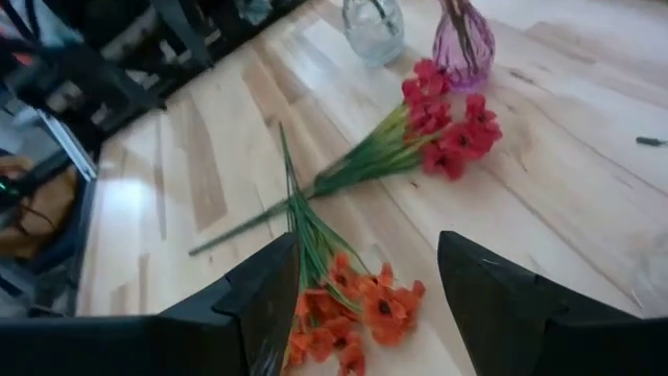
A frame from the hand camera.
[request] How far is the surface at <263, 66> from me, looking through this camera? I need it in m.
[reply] Looks like 0.594 meters.
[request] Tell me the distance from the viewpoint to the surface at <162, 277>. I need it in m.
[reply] Approximately 0.393 meters.
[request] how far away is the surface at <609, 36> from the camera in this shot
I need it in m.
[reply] I'd say 0.323 meters.
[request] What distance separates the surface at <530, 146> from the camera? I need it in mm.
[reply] Its depth is about 292 millimeters.
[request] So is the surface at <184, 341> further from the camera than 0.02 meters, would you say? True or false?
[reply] true
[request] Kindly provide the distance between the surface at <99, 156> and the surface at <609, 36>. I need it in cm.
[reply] 83.1 centimeters
